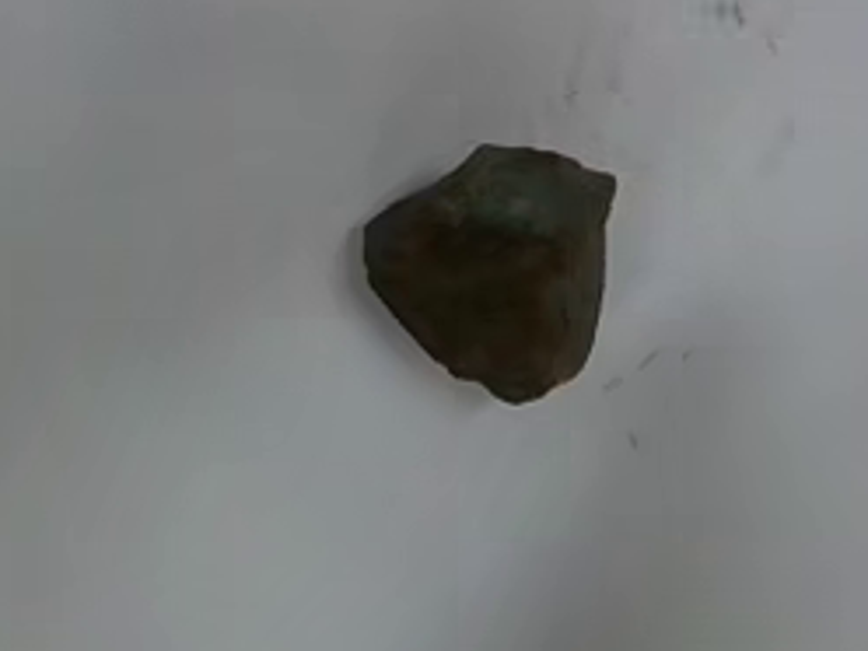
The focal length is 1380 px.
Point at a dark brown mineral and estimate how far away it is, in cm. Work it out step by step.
Pixel: (488, 260)
Edge pixels: (366, 257), (602, 284)
Size in the image = √((602 - 366)² + (284 - 257)²) = 238 px
Actual size ≈ 2.4 cm
Distance = focal length × actual size / size in the image = 1380 × 2.4 / 238 = 13.9 cm
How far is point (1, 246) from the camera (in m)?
0.150
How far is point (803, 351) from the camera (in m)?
0.155
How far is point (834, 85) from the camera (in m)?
0.145
